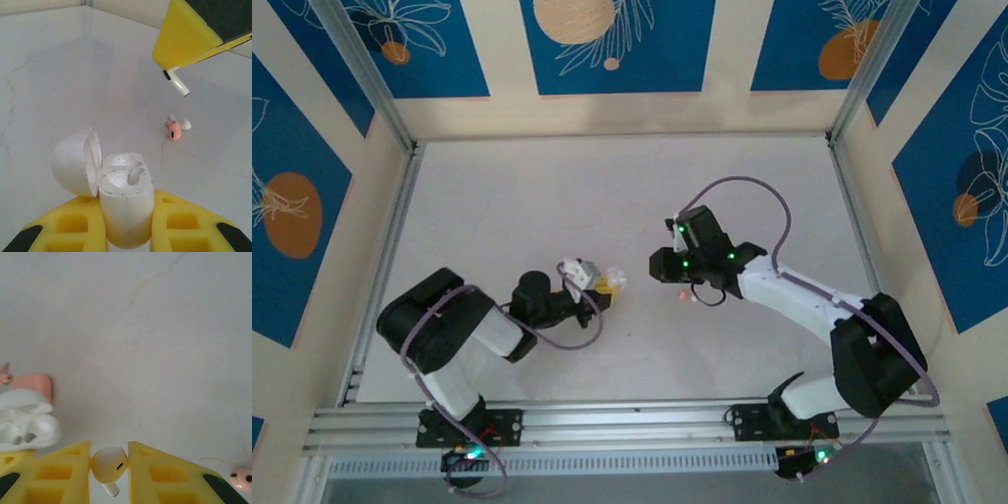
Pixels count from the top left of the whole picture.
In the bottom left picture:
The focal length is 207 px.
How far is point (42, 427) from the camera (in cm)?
14.7
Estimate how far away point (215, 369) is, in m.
0.167
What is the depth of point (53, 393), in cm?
24.8
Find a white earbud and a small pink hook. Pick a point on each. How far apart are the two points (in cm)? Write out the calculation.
White earbud: at (107, 466), depth ~ 8.4 cm
Small pink hook: at (2, 376), depth ~ 28.3 cm
Offset in the image plane ~ 15.0 cm
Depth offset = 28.3 - 8.4 = 19.9 cm
Straight-line distance = sqrt(offset in the image plane**2 + depth offset**2) = sqrt(15.0**2 + 19.9**2) = 24.9 cm
